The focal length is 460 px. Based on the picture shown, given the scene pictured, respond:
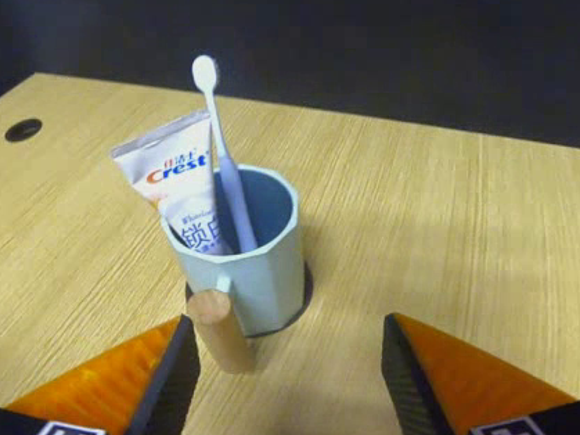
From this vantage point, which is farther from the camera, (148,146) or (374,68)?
(374,68)

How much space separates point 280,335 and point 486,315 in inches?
5.35

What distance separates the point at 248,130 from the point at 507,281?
0.284 metres

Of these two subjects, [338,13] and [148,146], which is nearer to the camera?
[148,146]

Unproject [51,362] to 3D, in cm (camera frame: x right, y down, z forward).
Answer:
(-15.7, 12.0, 25.8)

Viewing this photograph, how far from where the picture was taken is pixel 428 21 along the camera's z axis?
11.19 inches

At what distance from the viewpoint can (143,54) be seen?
42.9 cm

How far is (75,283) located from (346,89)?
29.3 centimetres

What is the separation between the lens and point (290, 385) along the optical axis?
0.831 feet

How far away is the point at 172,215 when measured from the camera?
0.581 feet

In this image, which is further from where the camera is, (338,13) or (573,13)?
(338,13)

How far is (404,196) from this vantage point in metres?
0.359

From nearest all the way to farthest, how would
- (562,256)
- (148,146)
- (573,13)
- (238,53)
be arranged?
1. (148,146)
2. (573,13)
3. (562,256)
4. (238,53)

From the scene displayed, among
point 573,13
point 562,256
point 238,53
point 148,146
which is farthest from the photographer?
point 238,53

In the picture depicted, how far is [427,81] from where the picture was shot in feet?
1.113

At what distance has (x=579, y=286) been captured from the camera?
0.275 m

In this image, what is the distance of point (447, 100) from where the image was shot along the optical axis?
0.353 m

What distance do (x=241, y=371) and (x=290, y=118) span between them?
28.1 centimetres

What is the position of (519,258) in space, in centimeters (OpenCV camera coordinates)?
(17.0, 4.1, 30.1)

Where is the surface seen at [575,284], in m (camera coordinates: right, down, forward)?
(0.207, 0.066, 0.277)

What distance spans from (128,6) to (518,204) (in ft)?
1.362

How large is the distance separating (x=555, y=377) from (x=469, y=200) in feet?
0.594

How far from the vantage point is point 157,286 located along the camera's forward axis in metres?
0.306
